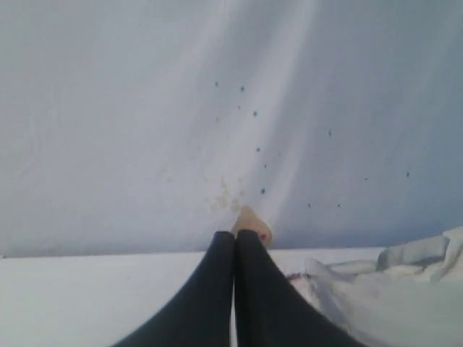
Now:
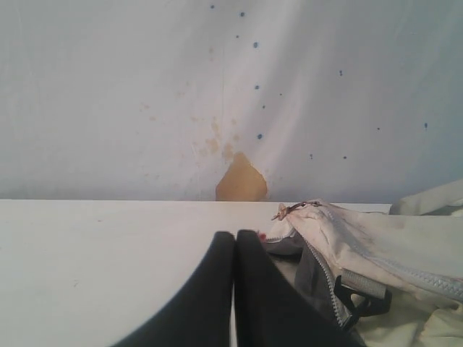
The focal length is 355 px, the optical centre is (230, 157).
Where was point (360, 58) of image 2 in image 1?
[346, 123]
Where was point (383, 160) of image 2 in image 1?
[374, 207]
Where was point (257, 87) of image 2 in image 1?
[258, 150]
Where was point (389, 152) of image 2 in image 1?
[378, 200]
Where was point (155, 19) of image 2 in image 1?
[167, 100]
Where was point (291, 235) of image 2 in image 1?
hidden
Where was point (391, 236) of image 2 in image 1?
[369, 303]
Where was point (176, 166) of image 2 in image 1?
[190, 219]
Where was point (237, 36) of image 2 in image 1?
[239, 107]
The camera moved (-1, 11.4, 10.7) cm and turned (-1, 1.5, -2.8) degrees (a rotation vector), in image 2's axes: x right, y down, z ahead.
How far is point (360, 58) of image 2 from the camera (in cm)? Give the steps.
Same point in image 1: (346, 123)
Lens distortion: small
Without the rotation = (346, 123) rotated by (1, -1.5, 2.8) degrees = (338, 122)
Shift in y = 122 - 58 = 64 px
Pixels from centre = 122 - 157 = -35 px
Depth = (focal length * move down - pixels from centre * move ahead) / shift = (355 * 11.4 - (-35) * 10.7) / 64 = (4047 - (-374.5)) / 64 = 4421.5 / 64 = 69.1 cm
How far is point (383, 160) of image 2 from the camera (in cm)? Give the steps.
Same point in image 1: (374, 207)
Lens distortion: small
Without the rotation = (374, 207) rotated by (1, -1.5, 2.8) degrees = (361, 207)
Shift in y = 207 - 160 = 47 px
Pixels from centre = 207 - 157 = 50 px
Depth = (focal length * move down - pixels from centre * move ahead) / shift = (355 * 11.4 - 50 * 10.7) / 47 = (4047 - 535) / 47 = 3512 / 47 = 74.7 cm
